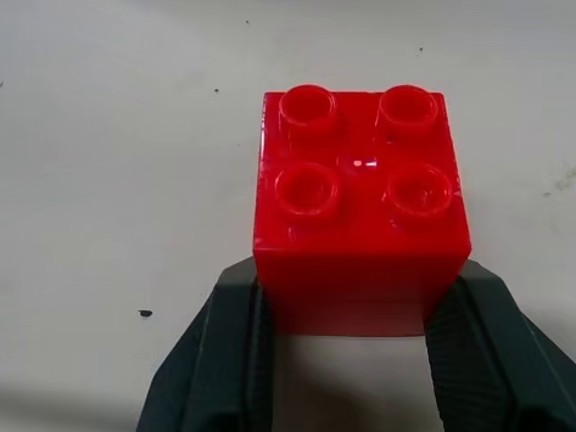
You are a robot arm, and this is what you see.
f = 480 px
<question>What is the distance between the camera and the point at (235,349)?</question>
<answer>67 mm</answer>
<question>Estimate how far from the lens the point at (430,269) is.</question>
<answer>72 mm</answer>
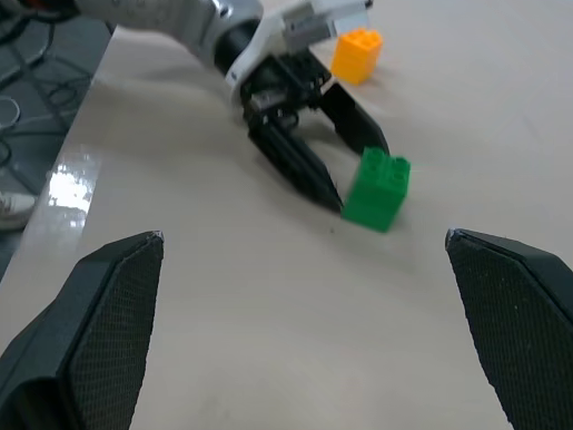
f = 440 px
<question>What is the distance between the camera and the point at (62,362)?</question>
<answer>57 mm</answer>
<question>Estimate how far from the lens the point at (100,332) is.</question>
<answer>66 mm</answer>
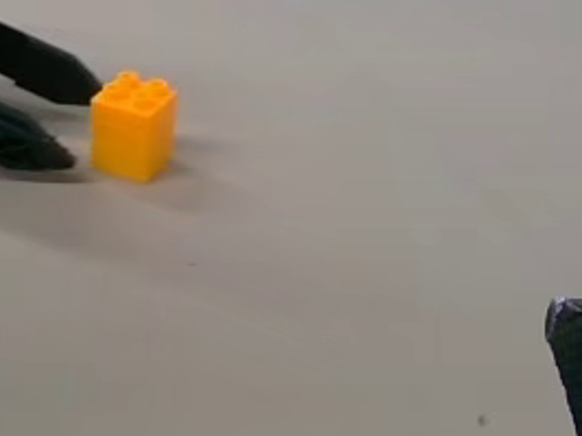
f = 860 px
<question>What is the distance between the camera and the point at (214,286)?</question>
<answer>343 mm</answer>
<question>Estimate how far from the lens the point at (173,182) is.</question>
<answer>409 mm</answer>
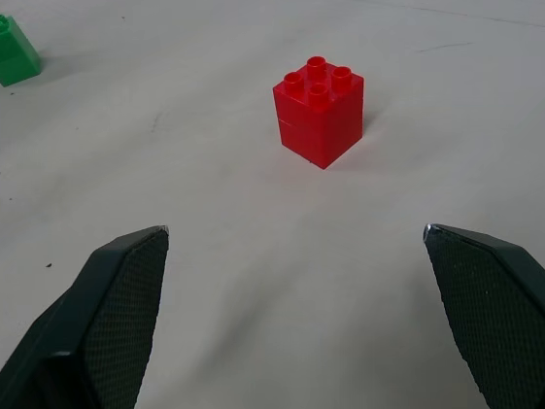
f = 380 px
<question>What is the distance between the camera and the point at (127,287)?</question>
<answer>72 mm</answer>
<question>Estimate how far from the lens the point at (151,294) is.</question>
<answer>86 mm</answer>
